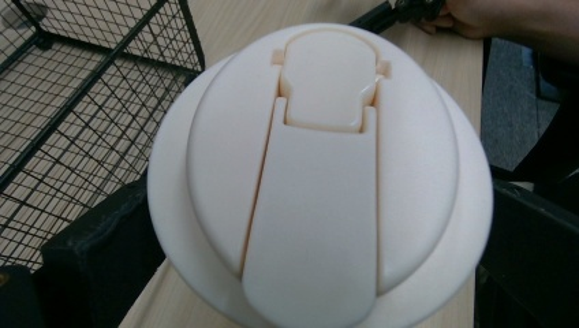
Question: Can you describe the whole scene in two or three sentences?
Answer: A round, cream-white plastic lid with a flip-style cover is seen from above, between dark gripper parts. Below it is a light wood-grain table with a black wire basket at the left. Part of a person's hand and arm shows at the upper right.

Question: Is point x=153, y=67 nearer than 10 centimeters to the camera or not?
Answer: No

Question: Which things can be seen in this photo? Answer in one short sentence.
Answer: There is a cream-white lidded container, a black wire basket, a light wood-grain table, dark gripper parts and a person's hand.

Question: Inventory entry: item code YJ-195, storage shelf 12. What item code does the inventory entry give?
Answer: Item code YJ-195

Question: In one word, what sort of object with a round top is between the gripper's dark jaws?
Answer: Container

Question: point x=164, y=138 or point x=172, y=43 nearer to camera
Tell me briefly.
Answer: Looks like point x=164, y=138.

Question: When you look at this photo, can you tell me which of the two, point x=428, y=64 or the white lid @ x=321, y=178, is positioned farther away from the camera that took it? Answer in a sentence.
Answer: Point x=428, y=64 lies farther out.

